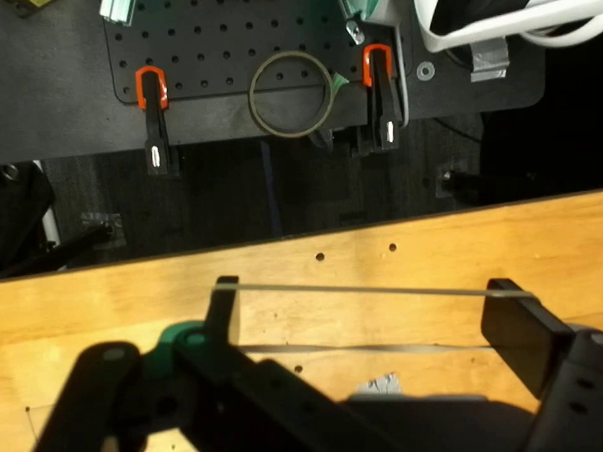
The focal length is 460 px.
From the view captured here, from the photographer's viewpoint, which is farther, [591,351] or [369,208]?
[369,208]

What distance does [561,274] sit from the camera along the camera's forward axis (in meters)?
0.55

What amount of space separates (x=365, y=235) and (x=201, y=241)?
104.5cm

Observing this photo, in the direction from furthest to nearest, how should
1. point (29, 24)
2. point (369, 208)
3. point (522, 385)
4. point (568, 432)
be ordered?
point (369, 208) → point (522, 385) → point (29, 24) → point (568, 432)

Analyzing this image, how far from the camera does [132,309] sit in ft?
1.59

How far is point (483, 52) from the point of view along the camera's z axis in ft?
1.67

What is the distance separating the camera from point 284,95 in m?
0.48

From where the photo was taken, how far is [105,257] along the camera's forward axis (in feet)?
4.74

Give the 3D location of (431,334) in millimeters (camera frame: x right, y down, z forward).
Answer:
(148, 124, 534)

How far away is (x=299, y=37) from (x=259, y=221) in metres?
1.04

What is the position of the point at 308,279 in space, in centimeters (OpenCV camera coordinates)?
(0.8, 5.9, 50.8)

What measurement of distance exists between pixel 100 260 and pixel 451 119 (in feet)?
4.01

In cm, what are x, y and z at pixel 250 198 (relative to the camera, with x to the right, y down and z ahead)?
(-16.5, -8.7, 146.9)

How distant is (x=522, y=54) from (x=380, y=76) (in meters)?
0.17

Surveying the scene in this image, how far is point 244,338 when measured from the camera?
507mm

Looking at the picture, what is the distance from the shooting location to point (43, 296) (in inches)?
18.63

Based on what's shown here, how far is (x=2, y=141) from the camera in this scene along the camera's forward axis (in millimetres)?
453

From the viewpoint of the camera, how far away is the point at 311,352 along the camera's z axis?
52.0 cm

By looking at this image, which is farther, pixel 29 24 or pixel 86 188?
pixel 86 188

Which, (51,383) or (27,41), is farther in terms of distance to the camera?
(51,383)

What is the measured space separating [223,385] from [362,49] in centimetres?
45.1

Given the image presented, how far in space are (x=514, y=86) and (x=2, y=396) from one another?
2.178 ft

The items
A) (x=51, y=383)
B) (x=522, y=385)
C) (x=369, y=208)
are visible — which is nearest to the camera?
(x=51, y=383)
